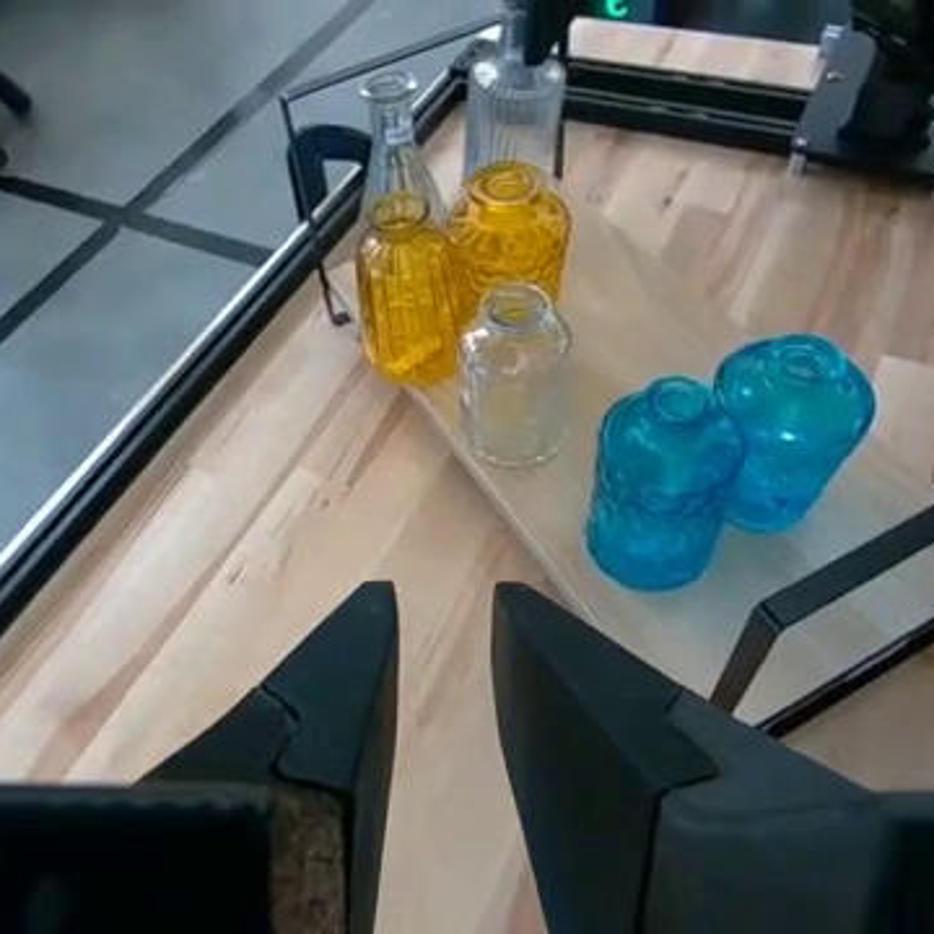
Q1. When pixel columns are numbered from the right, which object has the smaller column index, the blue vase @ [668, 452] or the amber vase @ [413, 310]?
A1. the blue vase

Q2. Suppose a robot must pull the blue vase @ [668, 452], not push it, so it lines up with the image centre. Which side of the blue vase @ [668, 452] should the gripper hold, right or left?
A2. left

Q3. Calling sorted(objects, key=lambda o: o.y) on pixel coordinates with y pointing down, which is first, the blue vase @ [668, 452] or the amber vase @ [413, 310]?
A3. the amber vase

